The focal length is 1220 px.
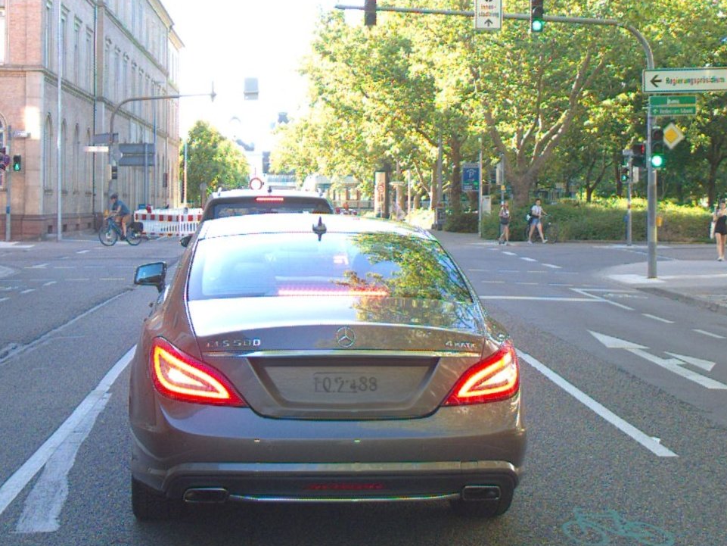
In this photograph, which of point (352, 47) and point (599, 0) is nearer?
point (599, 0)

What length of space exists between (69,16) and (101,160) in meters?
8.56

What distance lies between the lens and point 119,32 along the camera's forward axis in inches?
2414

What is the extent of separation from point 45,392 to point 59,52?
35879mm

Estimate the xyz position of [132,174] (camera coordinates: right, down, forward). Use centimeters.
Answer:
(-1310, -533, 6876)

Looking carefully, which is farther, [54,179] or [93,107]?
[93,107]

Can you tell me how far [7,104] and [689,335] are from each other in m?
33.4

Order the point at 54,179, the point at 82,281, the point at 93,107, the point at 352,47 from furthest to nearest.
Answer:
the point at 352,47, the point at 93,107, the point at 54,179, the point at 82,281

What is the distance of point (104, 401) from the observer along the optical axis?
9465 millimetres

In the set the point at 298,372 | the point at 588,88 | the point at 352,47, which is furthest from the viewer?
the point at 352,47

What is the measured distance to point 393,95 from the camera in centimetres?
7097

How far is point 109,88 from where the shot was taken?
5849cm

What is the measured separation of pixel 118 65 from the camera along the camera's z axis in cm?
6163

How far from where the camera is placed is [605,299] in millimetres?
21054

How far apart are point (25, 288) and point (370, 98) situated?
158 ft

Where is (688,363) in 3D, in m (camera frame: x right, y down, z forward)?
(3.26, 0.85, 12.48)

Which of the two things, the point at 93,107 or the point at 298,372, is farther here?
the point at 93,107

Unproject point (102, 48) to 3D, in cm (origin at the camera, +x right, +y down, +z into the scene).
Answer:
(-1209, -990, 5567)

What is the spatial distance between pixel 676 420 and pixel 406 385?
4.48 m

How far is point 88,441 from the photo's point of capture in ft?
25.9

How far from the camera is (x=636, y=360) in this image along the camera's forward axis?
12621mm

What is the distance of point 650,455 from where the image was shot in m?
7.70

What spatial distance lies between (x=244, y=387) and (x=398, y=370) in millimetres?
652
